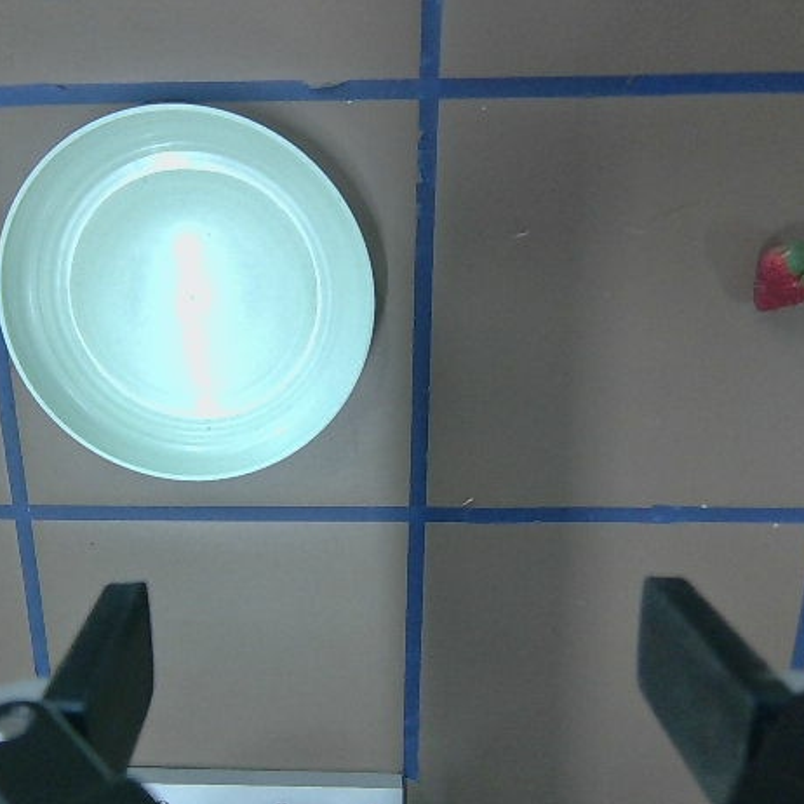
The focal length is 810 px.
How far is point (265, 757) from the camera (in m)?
0.543
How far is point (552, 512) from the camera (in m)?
0.481
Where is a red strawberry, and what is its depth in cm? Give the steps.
Pixel: (792, 274)
Endpoints: (785, 245), (795, 303)
Size in the image = √((795 − 785)² + (303 − 245)²) = 59 px
Physical size ≈ 3.0 cm
Distance = focal length × physical size ÷ size in the image = 810 × 3.0 ÷ 59 = 41.2 cm
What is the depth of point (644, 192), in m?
0.423
